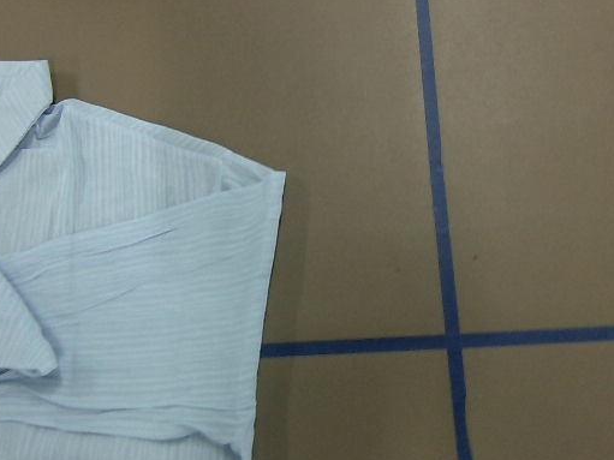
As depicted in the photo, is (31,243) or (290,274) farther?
(31,243)

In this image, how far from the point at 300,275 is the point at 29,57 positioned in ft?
1.010

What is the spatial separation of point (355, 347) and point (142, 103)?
10.23 inches

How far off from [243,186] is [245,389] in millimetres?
149

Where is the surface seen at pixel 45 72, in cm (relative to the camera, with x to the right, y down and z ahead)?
(-22.1, -13.3, 47.7)

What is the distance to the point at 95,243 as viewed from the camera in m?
0.434

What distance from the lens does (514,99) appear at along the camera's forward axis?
410 mm

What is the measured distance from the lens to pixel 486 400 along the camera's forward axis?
362 millimetres

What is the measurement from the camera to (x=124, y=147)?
0.450 m

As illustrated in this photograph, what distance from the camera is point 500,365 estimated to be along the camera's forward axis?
36.7 cm

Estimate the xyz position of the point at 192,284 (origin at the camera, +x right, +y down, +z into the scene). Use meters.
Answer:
(-0.083, 0.040, 0.411)

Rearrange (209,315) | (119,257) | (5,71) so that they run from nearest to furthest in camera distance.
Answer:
1. (209,315)
2. (119,257)
3. (5,71)

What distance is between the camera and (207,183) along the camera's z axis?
43.2cm

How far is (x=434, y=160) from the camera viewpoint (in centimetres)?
40.9

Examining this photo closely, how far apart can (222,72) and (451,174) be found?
0.201m

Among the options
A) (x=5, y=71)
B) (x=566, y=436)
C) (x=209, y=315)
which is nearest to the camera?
(x=566, y=436)

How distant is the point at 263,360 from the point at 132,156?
19.3 centimetres

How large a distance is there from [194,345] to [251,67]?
8.76 inches

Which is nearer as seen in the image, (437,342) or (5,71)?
(437,342)

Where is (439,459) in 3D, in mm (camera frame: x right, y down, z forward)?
(85, 148, 358)

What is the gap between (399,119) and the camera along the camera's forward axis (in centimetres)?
42.0

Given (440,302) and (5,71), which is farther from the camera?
(5,71)

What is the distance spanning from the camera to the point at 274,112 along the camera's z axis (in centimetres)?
43.8
